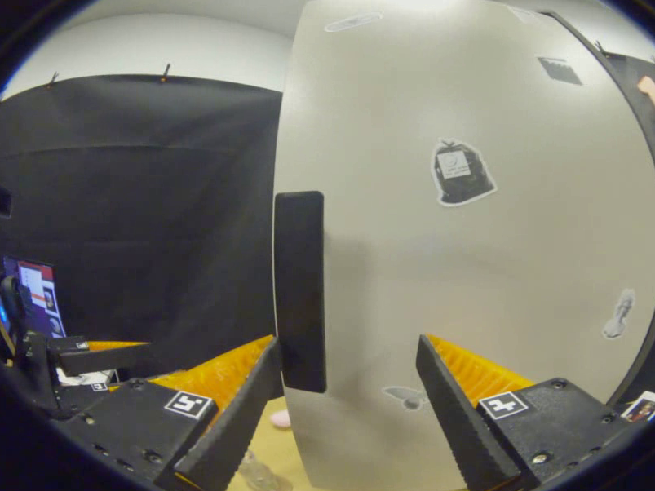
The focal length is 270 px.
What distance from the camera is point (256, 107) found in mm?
988

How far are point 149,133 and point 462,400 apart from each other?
1.22 m

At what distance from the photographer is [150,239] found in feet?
3.28

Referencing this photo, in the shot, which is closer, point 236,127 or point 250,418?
point 250,418

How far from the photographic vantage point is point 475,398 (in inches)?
2.94

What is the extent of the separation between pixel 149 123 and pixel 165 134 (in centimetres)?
9.6

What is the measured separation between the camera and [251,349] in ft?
0.43

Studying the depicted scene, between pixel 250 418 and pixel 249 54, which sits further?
pixel 249 54

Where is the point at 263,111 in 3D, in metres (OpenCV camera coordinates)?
(-0.299, -0.673, 1.004)

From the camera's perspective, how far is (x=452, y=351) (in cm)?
11.6

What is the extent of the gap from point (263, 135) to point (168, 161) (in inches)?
16.90

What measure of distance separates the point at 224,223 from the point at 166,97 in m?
0.68

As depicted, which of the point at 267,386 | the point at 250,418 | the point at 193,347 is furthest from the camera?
the point at 193,347

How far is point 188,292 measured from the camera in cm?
86.8

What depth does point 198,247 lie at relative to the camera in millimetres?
921

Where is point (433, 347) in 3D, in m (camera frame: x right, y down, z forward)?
(0.056, 0.063, 0.124)

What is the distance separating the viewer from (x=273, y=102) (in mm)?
1018

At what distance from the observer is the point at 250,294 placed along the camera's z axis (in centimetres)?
83.6

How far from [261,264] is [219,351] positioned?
36.8 cm

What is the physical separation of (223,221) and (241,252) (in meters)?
0.18

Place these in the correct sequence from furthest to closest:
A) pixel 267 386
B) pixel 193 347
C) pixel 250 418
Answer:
pixel 193 347 → pixel 267 386 → pixel 250 418

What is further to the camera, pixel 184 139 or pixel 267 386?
pixel 184 139

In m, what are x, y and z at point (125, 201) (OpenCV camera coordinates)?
(-0.922, -0.214, 0.912)
